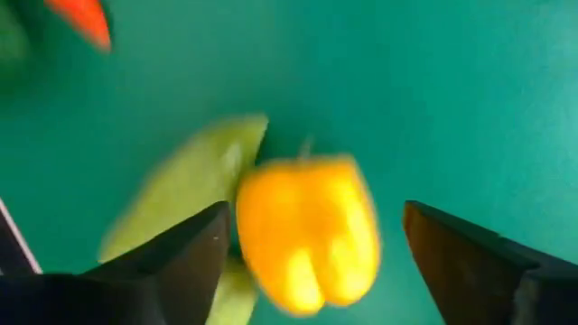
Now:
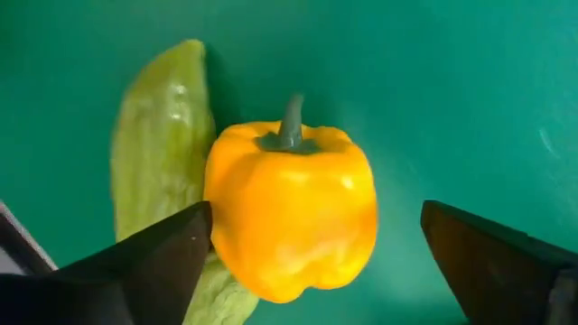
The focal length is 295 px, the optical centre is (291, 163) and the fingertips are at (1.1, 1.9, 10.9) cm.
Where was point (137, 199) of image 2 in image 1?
[158, 220]
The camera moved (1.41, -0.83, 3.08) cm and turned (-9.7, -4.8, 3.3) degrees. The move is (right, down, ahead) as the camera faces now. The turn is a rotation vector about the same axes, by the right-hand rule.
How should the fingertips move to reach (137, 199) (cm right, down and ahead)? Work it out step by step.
Same point in image 1: (158, 220)
Lens distortion: small
With the camera's turn undone = (158, 220) rotated by (9.7, 4.8, -3.3) degrees = (191, 175)
Parallax in x = 191 - 137 = 54 px
Pixels from centre = 191 - 291 = -100 px
Depth = (focal length * move right - pixels from centre * move ahead) / parallax = (295 * 1.41 - (-100) * 3.08) / 54 = (415.95 - (-308)) / 54 = 723.95 / 54 = 13.4 cm
Right of the camera = (x - centre x) * depth / focal length = (137 - 291) * 13.4 / 295 = -7.0 cm
Down from the camera = (y - centre y) * depth / focal length = (199 - 163) * 13.4 / 295 = 1.6 cm
From the fingertips = (right, down, depth) - fingertips = (-7.0, 1.6, 13.4) - (1.1, 1.9, 10.9) = (-8.1, -0.3, 2.5) cm
Would closing now pinch that exact spot? no
